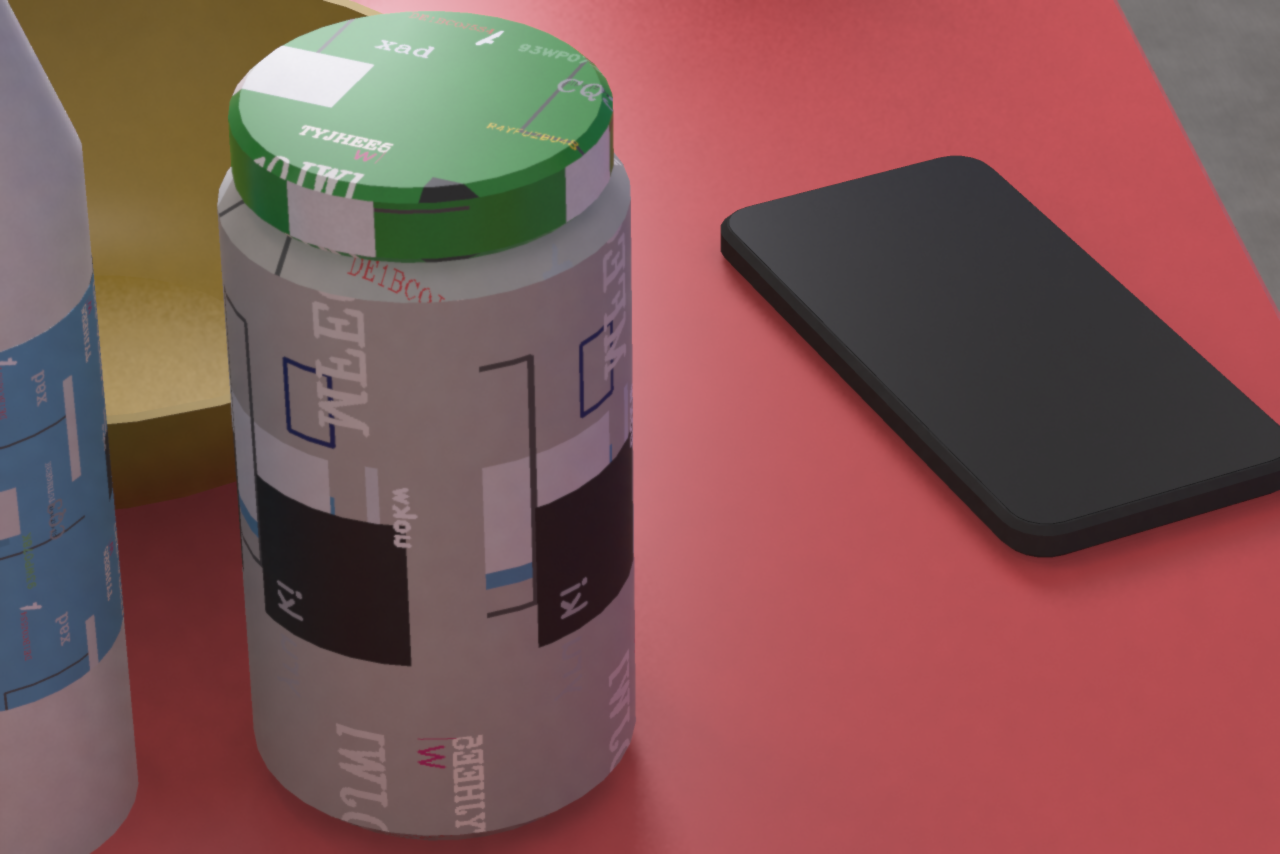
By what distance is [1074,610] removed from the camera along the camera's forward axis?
2.888ft

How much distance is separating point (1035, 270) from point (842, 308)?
1.83 inches

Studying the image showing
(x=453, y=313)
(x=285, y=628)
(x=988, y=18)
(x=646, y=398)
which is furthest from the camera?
(x=988, y=18)

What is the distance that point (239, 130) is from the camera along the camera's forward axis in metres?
0.759

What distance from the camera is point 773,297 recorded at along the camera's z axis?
974 millimetres

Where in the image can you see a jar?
(432, 420)

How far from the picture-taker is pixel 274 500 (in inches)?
30.92

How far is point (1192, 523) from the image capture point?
0.906 metres

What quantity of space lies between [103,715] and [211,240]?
20.7cm

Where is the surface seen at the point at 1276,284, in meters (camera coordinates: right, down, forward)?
(0.374, -0.084, 2.557)

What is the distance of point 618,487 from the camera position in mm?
796

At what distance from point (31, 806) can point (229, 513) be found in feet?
0.405

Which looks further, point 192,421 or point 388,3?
point 388,3

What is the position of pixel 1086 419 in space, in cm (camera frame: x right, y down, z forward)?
(9.5, -0.2, 92.4)

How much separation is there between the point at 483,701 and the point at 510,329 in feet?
0.259

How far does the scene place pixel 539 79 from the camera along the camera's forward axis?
77.2cm

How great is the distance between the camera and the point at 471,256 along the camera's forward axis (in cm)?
74.9

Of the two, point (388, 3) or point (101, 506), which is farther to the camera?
point (388, 3)
